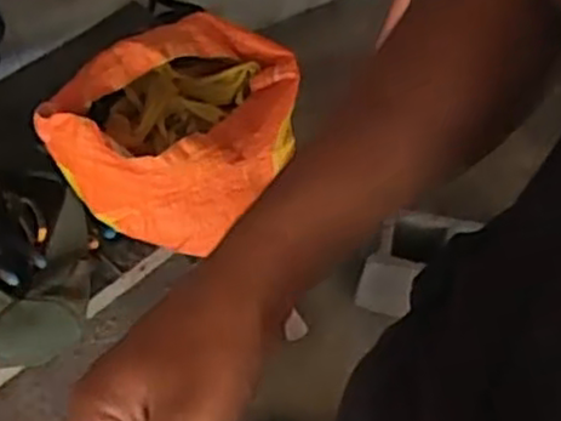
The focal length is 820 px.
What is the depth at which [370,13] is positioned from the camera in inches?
73.55

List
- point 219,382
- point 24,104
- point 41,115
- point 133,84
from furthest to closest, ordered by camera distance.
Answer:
point 24,104 → point 133,84 → point 41,115 → point 219,382

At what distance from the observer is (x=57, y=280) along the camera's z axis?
1.076 meters

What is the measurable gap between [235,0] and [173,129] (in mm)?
726

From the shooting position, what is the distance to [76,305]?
107.6cm

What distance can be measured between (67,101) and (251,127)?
233mm

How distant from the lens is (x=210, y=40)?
109.4cm

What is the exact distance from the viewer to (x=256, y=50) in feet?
3.684

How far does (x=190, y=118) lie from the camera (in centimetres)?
113.6

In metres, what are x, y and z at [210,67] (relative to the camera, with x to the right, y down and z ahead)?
(-0.099, -0.202, 1.160)

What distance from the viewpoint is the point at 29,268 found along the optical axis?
108.2 centimetres

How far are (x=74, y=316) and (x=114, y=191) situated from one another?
6.69 inches

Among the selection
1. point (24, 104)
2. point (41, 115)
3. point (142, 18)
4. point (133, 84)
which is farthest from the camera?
point (142, 18)

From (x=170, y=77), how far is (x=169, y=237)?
0.724ft

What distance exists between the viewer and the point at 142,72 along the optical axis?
1068mm

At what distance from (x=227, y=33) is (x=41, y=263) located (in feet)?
1.287

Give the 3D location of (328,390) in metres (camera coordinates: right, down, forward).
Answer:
(0.079, 0.293, 1.349)

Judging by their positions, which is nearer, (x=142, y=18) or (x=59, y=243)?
(x=59, y=243)

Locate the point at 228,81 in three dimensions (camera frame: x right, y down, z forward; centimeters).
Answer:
(-7.2, -17.8, 113.4)

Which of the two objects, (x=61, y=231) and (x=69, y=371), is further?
(x=69, y=371)

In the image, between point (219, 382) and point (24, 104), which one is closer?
point (219, 382)

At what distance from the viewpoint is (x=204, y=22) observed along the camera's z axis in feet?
3.620

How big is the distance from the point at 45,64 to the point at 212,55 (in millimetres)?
381
